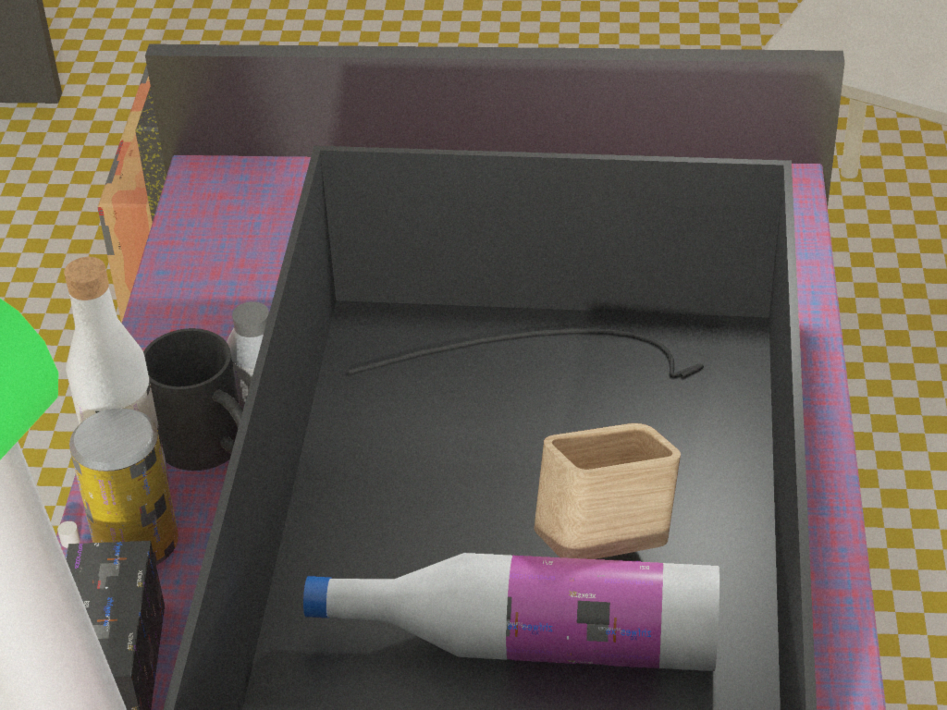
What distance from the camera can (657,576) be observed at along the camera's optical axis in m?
1.355

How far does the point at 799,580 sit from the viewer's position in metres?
1.240

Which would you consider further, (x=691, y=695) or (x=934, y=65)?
(x=934, y=65)

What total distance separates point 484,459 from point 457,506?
0.057 metres

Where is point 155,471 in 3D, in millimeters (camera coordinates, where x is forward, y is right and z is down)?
(1426, -239, 87)

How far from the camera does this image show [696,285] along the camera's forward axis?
165.6cm

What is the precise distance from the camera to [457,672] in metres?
1.393

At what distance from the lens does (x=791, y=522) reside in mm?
1329

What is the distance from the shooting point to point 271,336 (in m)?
1.423

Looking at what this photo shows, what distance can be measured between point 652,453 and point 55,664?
0.569m

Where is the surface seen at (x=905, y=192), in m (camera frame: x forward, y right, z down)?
(3.157, 0.721, -0.271)

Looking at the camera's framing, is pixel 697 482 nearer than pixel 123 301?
Yes

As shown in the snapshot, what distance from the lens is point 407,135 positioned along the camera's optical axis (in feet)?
6.074

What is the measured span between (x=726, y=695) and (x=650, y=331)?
1.309ft

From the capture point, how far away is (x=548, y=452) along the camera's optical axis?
1400 millimetres

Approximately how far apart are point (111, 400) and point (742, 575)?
500 millimetres

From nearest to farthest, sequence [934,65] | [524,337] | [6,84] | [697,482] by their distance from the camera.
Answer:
[697,482], [524,337], [934,65], [6,84]
